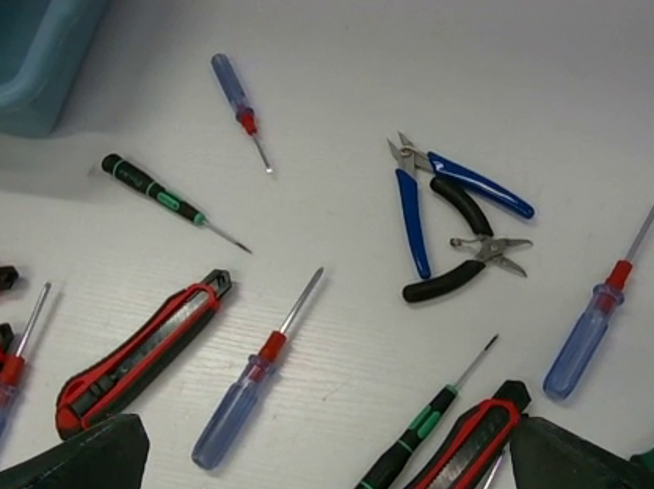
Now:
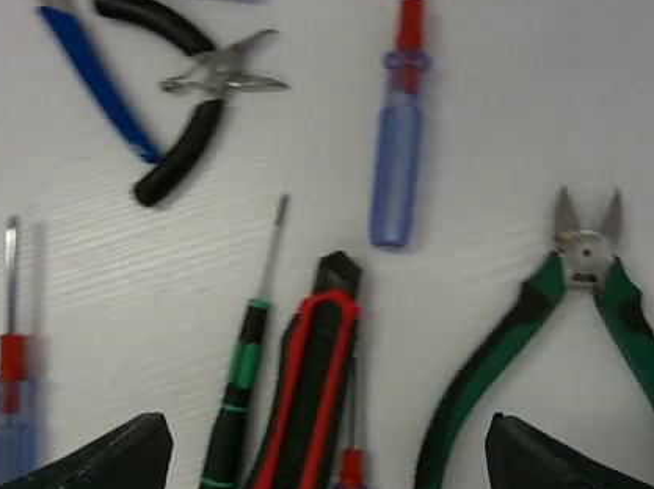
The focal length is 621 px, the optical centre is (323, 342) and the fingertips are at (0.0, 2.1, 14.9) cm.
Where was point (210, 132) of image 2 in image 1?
[467, 279]
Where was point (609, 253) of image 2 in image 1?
out of view
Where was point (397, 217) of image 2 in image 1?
[569, 378]
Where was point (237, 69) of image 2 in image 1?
[501, 253]
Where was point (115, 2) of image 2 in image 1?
[446, 186]
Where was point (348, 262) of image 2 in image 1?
[524, 390]
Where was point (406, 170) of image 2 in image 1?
[583, 355]
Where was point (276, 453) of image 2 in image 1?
[422, 488]
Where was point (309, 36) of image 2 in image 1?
[551, 255]
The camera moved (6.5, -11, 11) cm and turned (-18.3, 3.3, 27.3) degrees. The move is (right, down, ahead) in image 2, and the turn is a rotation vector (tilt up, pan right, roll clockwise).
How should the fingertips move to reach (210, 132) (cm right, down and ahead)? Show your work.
Same point in image 1: (467, 279)
Lens distortion: small
With the camera's turn undone = (467, 279) rotated by (18.3, -3.3, -27.3) degrees = (345, 15)
Parallax in x = 345 - 210 = 135 px
Pixels from centre = 345 - 323 = 22 px
Depth = (focal length * move right - pixels from centre * move ahead) / parallax = (621 * 6.5 - 22 * 11) / 135 = (4036.5 - 242) / 135 = 3794.5 / 135 = 28.1 cm
Right of the camera = (x - centre x) * depth / focal length = (210 - 323) * 28.1 / 621 = -5.1 cm
Down from the camera = (y - centre y) * depth / focal length = (132 - 342) * 28.1 / 621 = -9.5 cm
Offset = (right, down, depth) - fingertips = (-5.1, -9.5, 28.1) - (0.0, 2.1, 14.9) = (-5.1, -11.6, 13.2) cm
Would the fingertips close on that exact spot? no
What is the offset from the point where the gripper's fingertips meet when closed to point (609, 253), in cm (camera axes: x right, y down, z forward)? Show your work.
Same point in image 1: out of view, so can't triangulate
Depth ≈ 24.8 cm
Right of the camera = (x - centre x) * depth / focal length = (609 - 323) * 24.8 / 621 = 11.4 cm
Down from the camera = (y - centre y) * depth / focal length = (253 - 342) * 24.8 / 621 = -3.6 cm
Offset = (right, down, depth) - fingertips = (11.4, -3.6, 24.8) - (0.0, 2.1, 14.9) = (11.4, -5.7, 9.9) cm
Would the fingertips close on that exact spot? no
